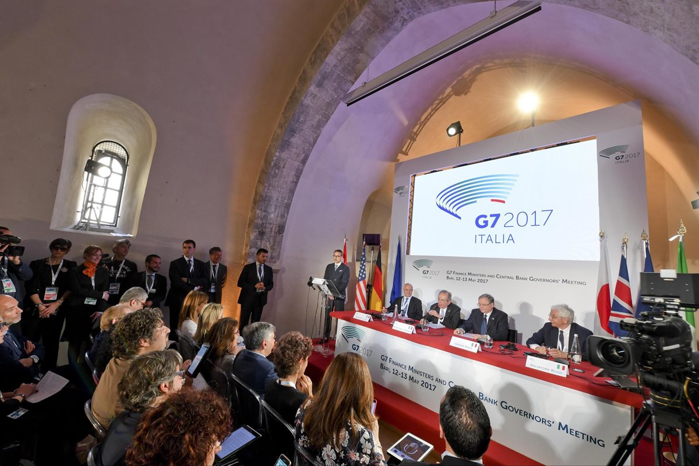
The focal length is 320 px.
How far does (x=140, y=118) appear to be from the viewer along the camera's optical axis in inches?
187

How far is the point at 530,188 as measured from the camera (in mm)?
4660

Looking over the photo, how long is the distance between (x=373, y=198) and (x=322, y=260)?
2180 millimetres

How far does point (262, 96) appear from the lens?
5426mm

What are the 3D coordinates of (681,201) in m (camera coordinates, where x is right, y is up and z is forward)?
(5.30, 0.51, 5.05)

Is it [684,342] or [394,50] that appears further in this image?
[394,50]

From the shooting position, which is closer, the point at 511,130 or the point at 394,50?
the point at 394,50

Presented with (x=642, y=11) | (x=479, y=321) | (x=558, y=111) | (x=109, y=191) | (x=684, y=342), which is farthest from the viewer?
(x=558, y=111)

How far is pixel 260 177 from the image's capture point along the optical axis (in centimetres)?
584

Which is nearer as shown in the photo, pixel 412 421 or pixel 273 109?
pixel 412 421

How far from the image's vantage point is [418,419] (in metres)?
2.59

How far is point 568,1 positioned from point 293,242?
17.1ft

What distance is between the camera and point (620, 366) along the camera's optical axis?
148cm

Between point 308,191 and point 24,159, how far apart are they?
402 centimetres

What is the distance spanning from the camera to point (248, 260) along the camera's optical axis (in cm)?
571

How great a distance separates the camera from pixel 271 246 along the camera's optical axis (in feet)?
19.6

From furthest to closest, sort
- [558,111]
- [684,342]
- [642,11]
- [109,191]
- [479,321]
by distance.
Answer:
[558,111] > [109,191] > [479,321] > [642,11] > [684,342]

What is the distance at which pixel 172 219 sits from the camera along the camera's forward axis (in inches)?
196

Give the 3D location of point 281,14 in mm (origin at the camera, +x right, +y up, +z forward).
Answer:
(-1013, 3265, 4715)

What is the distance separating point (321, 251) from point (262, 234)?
141 cm

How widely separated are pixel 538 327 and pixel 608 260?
1220 millimetres

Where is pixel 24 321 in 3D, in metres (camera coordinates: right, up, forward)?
(-3.52, -0.95, 3.41)

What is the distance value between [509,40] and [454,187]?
246 cm
